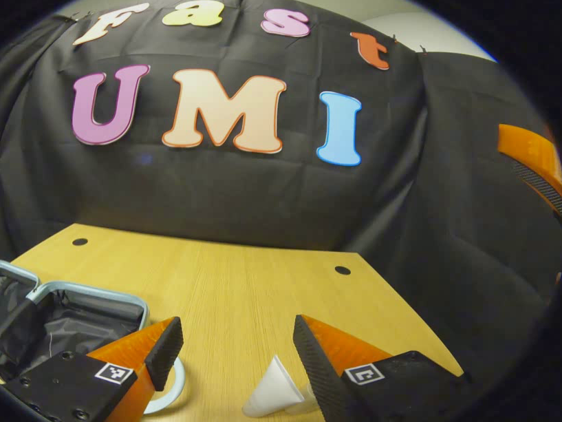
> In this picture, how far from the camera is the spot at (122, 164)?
That's 20.8 in.
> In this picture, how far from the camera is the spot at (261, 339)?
That's 12.6 in.
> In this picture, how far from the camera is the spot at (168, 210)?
That's 24.3 in.
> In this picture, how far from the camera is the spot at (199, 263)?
That's 20.8 in.
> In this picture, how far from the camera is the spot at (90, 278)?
That's 13.2 in.
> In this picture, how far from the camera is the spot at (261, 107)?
That's 22.6 in.
